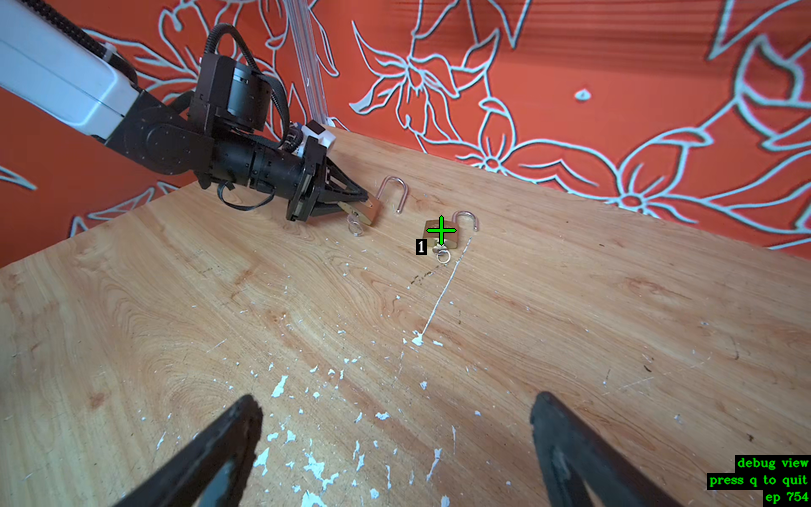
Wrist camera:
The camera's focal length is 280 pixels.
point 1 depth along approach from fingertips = 12 inches
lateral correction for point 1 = Right by 3 inches
